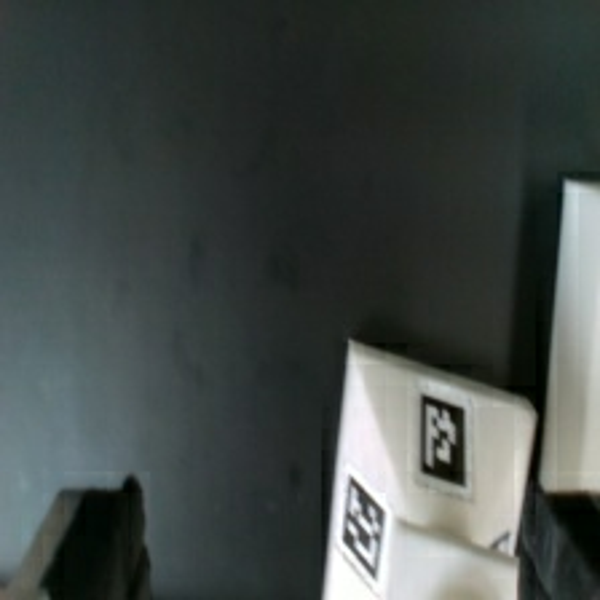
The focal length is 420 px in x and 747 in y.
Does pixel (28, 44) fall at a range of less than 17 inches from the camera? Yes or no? yes
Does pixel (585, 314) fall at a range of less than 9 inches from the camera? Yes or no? yes
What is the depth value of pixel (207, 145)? 7.7 inches
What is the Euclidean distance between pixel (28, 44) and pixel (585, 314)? 9.8 inches
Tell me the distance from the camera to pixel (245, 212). 7.8 inches
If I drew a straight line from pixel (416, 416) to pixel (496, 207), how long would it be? 2.5 inches
